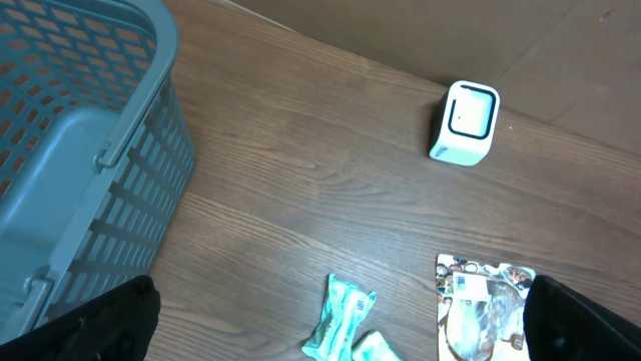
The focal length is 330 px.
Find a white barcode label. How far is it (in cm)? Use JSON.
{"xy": [471, 284], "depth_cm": 52.9}
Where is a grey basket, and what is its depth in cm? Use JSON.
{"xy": [83, 241], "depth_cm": 25.0}
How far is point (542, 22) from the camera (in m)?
0.474
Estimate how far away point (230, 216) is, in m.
0.527
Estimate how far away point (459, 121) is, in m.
0.544
